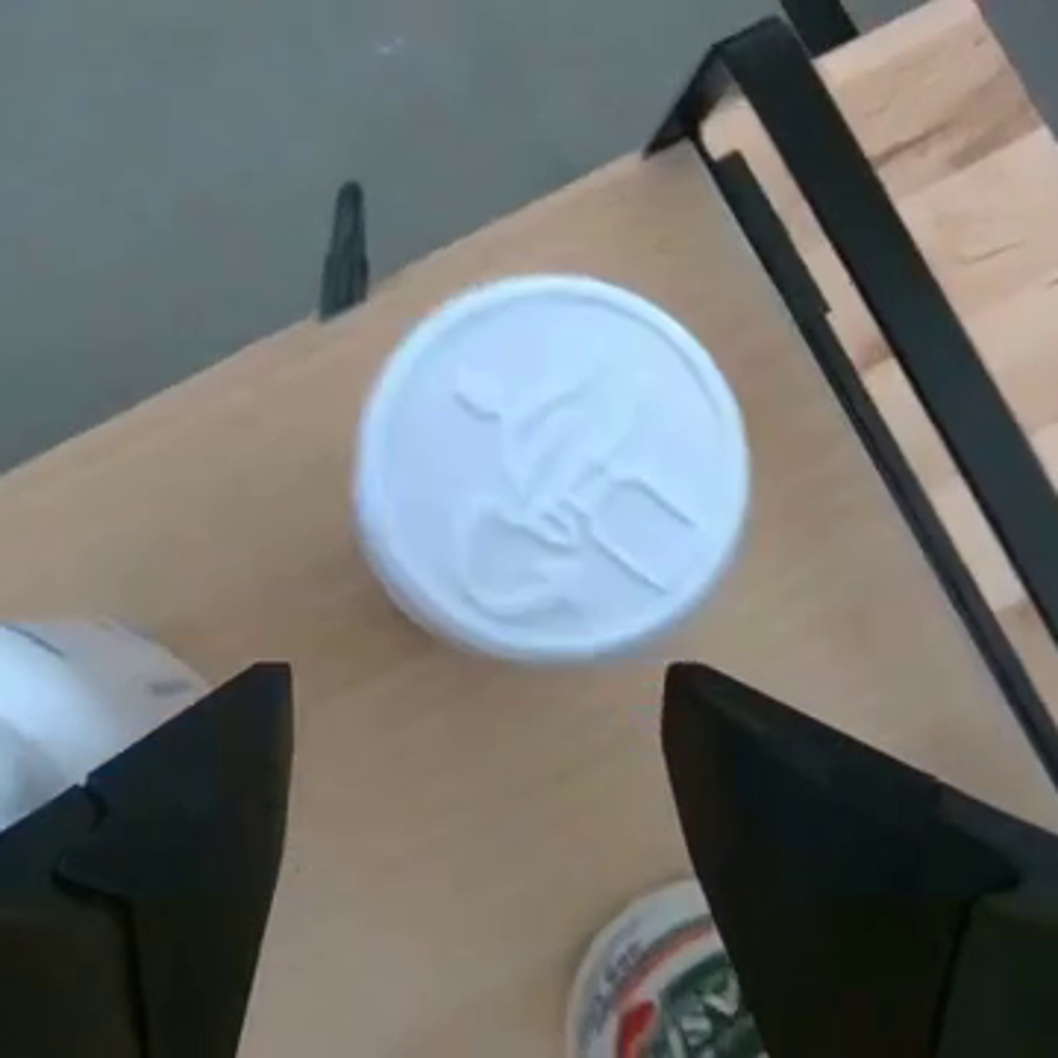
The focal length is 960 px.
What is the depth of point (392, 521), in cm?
9.8
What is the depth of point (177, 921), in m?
0.066
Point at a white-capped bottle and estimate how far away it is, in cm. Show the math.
Position in the image: (553, 506)
Edges: (551, 277), (551, 659)
Size in the image = 659 - 277 = 382 px
True size ≈ 4.0 cm
Distance = focal length × true size / size in the image = 960 × 4.0 / 382 = 10.1 cm
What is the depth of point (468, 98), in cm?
120.4
